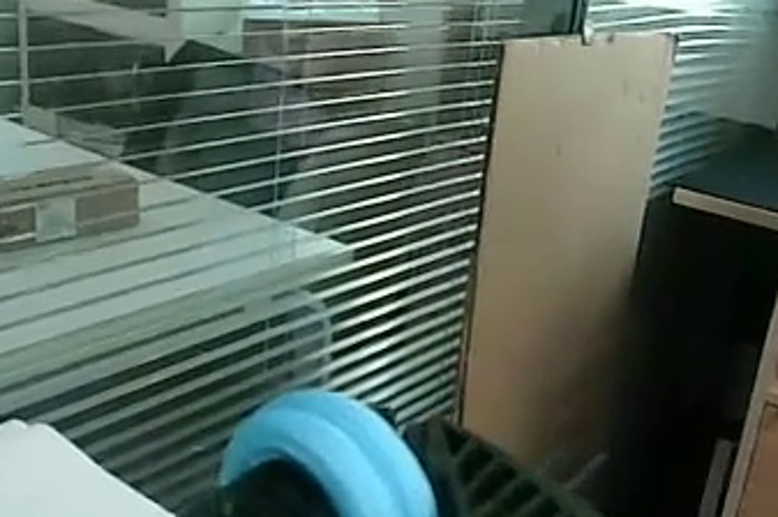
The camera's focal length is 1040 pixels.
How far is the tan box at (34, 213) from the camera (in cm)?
80.7
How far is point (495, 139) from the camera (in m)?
1.290
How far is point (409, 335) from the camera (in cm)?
127.1
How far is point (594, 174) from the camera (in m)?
1.538
